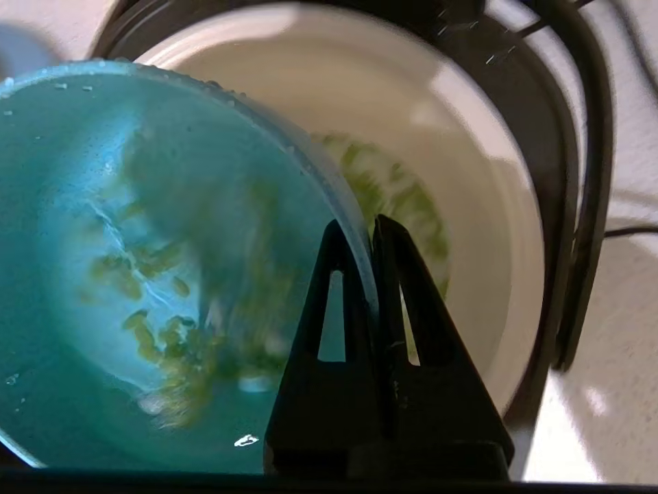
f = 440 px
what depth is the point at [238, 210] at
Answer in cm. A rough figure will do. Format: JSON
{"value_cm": 14}
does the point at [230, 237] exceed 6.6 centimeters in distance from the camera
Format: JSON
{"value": true}
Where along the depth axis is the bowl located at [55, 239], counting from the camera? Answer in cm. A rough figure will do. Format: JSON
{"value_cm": 13}
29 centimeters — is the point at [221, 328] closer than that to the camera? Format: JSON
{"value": true}
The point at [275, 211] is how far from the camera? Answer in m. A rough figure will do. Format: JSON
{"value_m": 0.14}
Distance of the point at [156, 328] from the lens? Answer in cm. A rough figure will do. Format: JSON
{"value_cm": 15}
